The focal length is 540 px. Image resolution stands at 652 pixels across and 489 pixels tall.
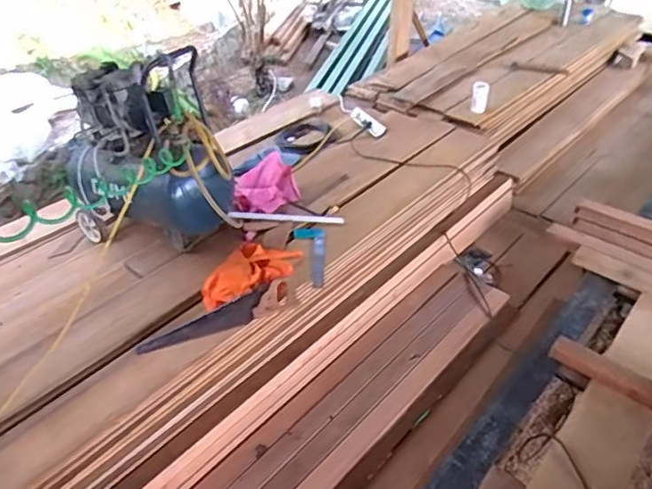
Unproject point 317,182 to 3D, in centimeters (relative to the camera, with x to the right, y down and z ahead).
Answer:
(-3.4, -25.0, 216.3)

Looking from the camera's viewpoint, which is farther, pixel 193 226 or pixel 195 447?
pixel 193 226

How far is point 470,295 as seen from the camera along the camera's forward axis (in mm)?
2107

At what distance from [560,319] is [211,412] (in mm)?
1253

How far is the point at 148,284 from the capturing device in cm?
174.9

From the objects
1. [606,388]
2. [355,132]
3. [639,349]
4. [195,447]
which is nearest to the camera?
[195,447]

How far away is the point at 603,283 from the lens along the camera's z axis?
2.15m

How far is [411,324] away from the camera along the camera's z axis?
1.99 metres

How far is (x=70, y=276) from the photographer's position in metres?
1.88

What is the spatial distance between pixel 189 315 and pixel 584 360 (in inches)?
48.62

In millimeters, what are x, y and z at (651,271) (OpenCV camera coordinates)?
(1215, 102, 2078)

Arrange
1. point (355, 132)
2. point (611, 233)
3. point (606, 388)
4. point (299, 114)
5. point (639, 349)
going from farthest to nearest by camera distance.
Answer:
1. point (299, 114)
2. point (355, 132)
3. point (611, 233)
4. point (639, 349)
5. point (606, 388)

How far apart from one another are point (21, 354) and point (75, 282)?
349 mm

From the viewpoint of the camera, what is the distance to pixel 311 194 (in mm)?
2088

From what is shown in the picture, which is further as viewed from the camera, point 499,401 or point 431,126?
point 431,126

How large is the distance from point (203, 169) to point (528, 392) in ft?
3.99

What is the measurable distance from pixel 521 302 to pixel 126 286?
1459mm

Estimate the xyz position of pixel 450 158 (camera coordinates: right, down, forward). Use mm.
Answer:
(538, -372, 2355)

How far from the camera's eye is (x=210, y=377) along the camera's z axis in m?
1.54

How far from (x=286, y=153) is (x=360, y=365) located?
1.05 metres

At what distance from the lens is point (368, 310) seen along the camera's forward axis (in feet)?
6.40

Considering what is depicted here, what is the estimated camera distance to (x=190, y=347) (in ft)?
5.00
